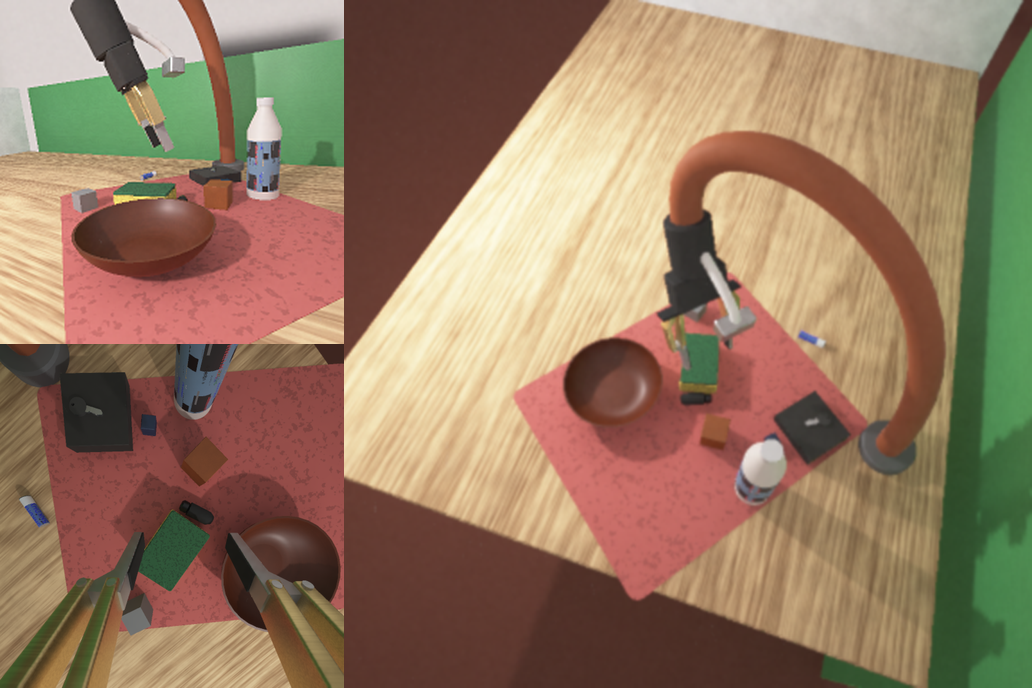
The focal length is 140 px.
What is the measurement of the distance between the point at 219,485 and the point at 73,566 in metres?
0.272

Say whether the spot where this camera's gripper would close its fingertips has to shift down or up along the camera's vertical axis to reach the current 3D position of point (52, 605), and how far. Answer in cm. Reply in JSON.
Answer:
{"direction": "down", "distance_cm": 13.0}

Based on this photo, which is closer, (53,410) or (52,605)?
(53,410)

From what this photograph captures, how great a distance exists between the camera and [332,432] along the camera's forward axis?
0.222 meters

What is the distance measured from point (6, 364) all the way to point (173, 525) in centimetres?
30.8

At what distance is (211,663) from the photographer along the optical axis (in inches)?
9.88

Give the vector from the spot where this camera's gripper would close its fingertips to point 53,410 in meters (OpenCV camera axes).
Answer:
(-0.190, -0.179, 0.092)

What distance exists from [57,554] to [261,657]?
0.398 meters

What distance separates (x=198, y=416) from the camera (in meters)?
0.209

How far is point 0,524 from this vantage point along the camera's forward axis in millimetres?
223

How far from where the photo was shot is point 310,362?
8.43 inches

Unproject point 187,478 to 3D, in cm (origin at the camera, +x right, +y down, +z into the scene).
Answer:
(2.5, -5.9, 22.3)

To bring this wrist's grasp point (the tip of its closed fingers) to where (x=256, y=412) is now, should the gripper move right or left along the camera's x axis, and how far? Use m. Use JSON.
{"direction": "right", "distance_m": 0.120}

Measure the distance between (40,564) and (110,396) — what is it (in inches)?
10.99

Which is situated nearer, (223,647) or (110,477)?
(110,477)

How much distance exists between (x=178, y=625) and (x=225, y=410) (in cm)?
36.1

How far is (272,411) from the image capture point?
8.57 inches

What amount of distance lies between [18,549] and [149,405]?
0.309 m

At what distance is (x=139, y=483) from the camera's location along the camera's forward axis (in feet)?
0.729

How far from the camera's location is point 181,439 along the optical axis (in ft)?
0.716

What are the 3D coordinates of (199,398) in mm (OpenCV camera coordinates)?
(34, -145, 173)

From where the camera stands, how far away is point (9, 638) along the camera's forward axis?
0.784 feet

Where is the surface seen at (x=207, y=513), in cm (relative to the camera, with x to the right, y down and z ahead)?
(5.3, -0.4, 20.8)

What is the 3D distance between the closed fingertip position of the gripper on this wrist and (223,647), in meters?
0.262
